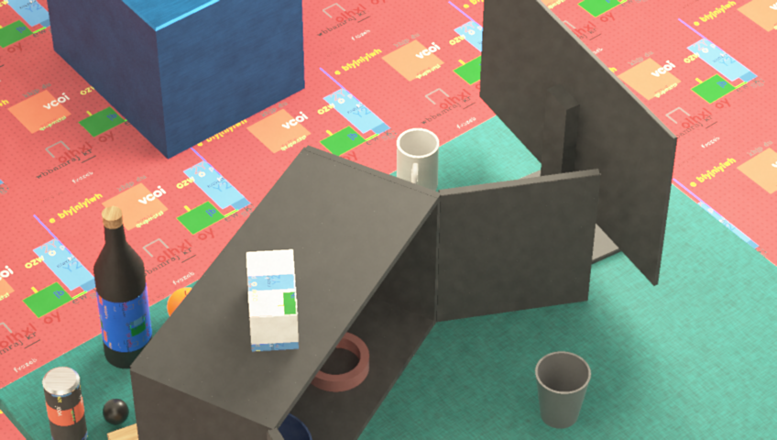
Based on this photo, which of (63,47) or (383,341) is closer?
(383,341)

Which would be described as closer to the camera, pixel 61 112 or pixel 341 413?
pixel 341 413

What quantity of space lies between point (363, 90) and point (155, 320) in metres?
1.52

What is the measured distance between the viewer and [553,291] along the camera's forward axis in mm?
3405

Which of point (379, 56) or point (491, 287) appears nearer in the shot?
point (491, 287)

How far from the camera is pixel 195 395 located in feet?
9.63

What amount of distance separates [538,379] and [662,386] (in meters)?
0.23

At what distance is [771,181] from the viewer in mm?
4633

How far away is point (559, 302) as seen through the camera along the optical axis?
11.240 ft

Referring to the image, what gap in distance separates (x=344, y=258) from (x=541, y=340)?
16.64 inches

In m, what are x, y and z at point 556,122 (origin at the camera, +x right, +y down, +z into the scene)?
(0.262, -0.152, 3.386)

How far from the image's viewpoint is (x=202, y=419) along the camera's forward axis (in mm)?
2961

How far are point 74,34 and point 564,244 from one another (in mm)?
1784

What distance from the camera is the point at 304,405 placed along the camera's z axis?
327.2 centimetres

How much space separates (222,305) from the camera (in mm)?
3051

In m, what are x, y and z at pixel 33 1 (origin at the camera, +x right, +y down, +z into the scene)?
(-0.823, -0.507, 5.043)

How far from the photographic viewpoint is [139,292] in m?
3.24

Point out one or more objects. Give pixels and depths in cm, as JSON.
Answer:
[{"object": "can", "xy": [64, 404], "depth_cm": 314.8}, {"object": "bottle", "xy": [121, 294], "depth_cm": 321.8}]
